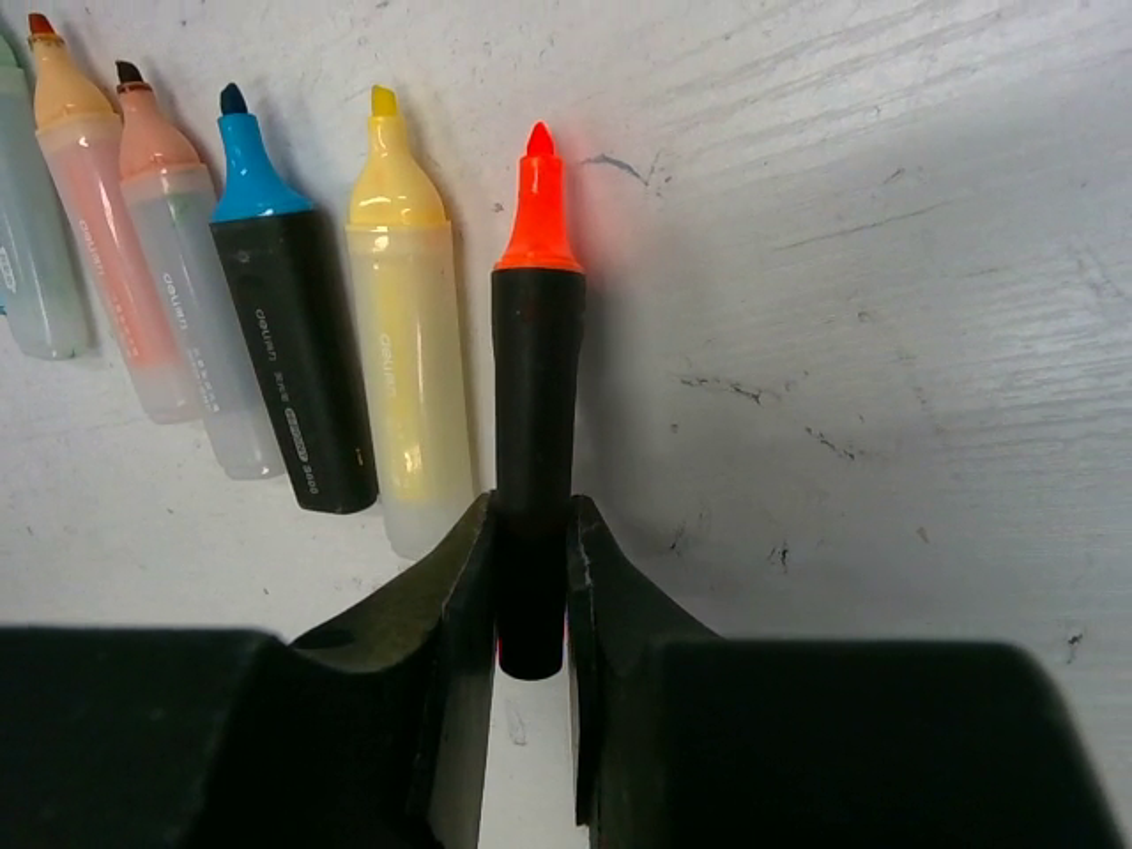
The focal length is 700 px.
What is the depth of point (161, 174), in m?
0.160
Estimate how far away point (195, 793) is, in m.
0.031
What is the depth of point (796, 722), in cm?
3.2
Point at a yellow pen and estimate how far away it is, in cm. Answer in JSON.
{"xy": [407, 354], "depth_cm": 14.6}
